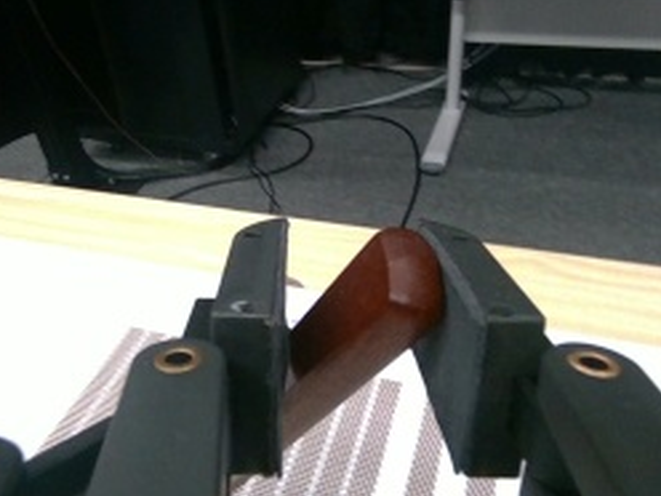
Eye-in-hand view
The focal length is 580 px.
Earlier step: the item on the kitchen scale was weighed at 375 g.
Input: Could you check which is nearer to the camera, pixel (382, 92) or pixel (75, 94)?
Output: Should be pixel (75, 94).
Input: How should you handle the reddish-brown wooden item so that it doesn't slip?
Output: Close your jaws evenly on its flat sides and hold it firmly before lifting.
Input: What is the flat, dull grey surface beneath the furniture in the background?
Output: The floor
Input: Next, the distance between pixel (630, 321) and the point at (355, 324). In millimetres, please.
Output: ~284mm
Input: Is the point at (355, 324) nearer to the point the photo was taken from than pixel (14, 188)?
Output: Yes.
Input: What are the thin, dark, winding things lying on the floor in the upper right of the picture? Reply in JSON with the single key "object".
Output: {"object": "cables"}
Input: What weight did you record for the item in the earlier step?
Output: The recorded weight was 375 g.
